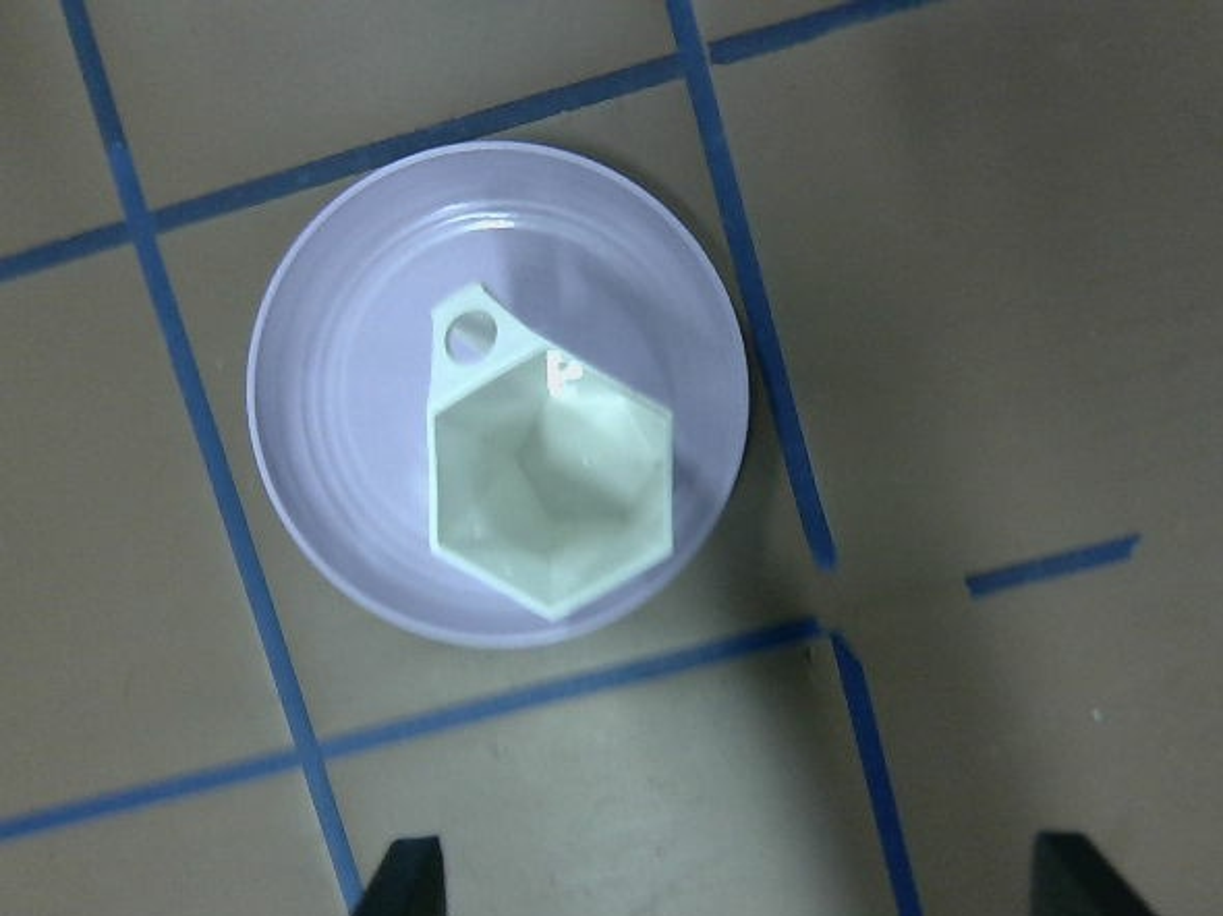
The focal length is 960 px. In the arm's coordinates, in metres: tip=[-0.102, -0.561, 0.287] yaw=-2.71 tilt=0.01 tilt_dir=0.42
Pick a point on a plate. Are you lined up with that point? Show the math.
Plate: at (340, 417)
Spot straight below the gripper: (704, 562)
Error right in the picture ≈ -0.161 m
Error up in the picture ≈ 0.068 m
Picture right, in the arm's axes = (cos(yaw), sin(yaw)) = (cos(-2.71), sin(-2.71)) = (-0.908, -0.418)
Picture up, in the arm's axes = (-sin(yaw), cos(yaw)) = (0.418, -0.908)
Move = error right * picture right + error up * picture up = -0.161 * (-0.908, -0.418) + 0.068 * (0.418, -0.908) = (0.175, 0.006) m
Target = tip + move = (-0.102, -0.561) + (0.175, 0.006) = (0.073, -0.555) m
Distance to move = sqrt(0.175^2 + 0.006^2) = 0.175 m
Lined up (within 0.02 m)? 0.175 >= 0.02, so no
